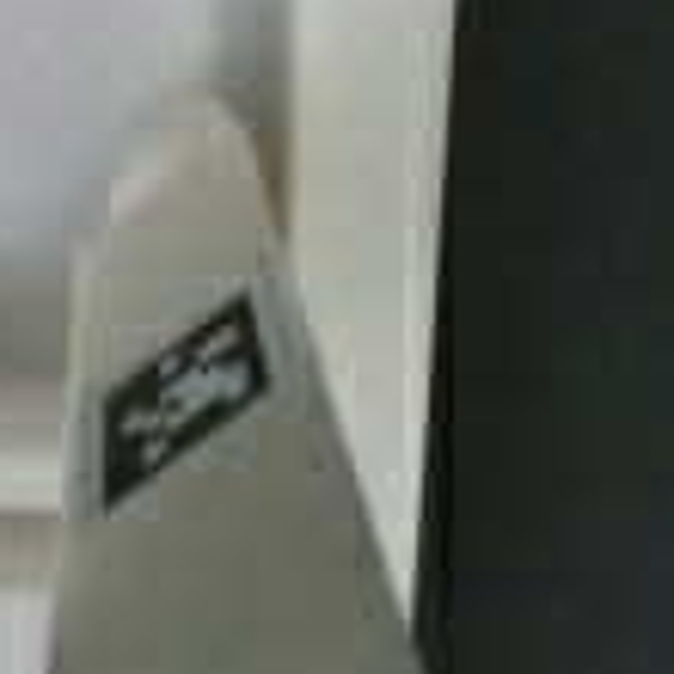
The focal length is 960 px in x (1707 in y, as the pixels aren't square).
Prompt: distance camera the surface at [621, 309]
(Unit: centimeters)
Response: 22.3 centimeters

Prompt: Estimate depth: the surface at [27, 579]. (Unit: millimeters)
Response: 181 millimeters

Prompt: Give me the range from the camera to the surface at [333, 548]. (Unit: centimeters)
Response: 8.8 centimeters

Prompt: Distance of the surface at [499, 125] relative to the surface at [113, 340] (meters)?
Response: 0.103 meters

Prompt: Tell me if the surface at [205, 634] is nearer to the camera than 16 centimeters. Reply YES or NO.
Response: YES

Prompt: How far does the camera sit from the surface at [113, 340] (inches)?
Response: 5.4 inches

